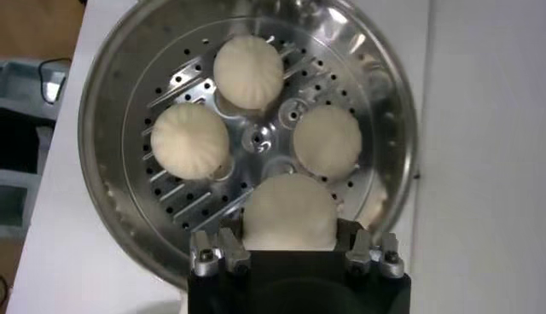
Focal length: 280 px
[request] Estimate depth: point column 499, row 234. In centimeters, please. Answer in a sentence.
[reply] Point column 499, row 234 has a depth from the camera of 50.2 cm.
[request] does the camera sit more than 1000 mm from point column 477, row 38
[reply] no
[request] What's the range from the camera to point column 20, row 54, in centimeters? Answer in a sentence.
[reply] The range from the camera to point column 20, row 54 is 113.0 cm.
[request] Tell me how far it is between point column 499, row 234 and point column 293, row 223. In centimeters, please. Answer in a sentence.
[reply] Point column 499, row 234 and point column 293, row 223 are 49.9 cm apart.
